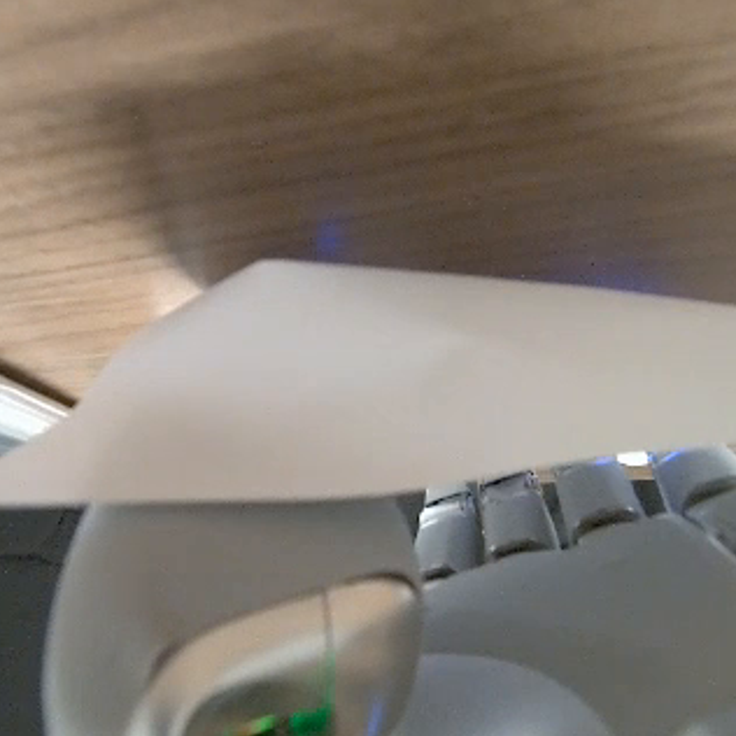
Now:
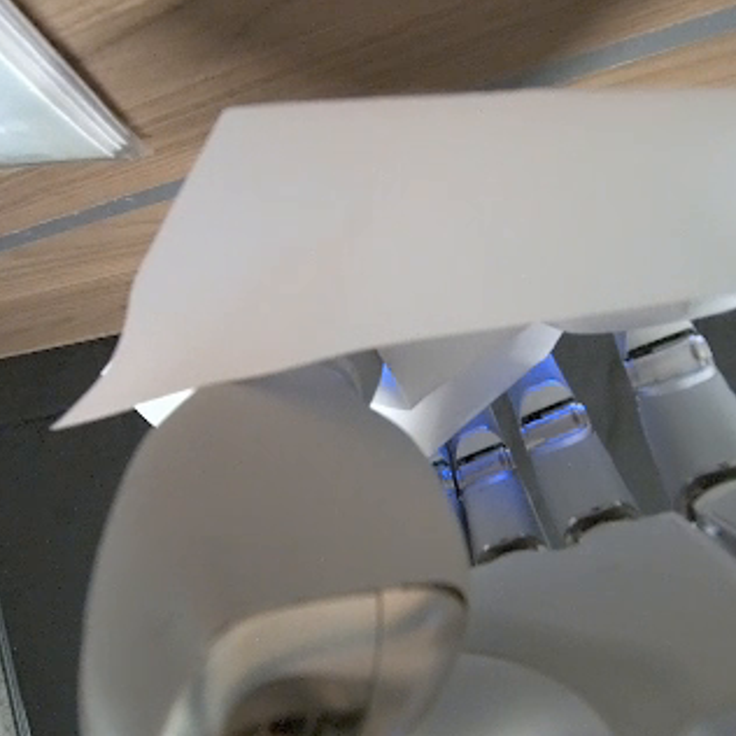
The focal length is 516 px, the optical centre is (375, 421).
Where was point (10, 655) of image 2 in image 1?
out of view
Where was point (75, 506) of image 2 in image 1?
out of view
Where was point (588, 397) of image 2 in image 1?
hidden
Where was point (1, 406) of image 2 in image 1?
out of view
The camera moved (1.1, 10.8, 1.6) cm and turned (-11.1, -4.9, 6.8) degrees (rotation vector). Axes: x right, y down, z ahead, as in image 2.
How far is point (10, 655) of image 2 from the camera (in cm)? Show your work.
In image 1: out of view, so can't triangulate
Depth by eye ≈ 97.6 cm
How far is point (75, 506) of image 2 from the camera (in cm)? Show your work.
In image 1: out of view, so can't triangulate
Depth by eye ≈ 86.9 cm
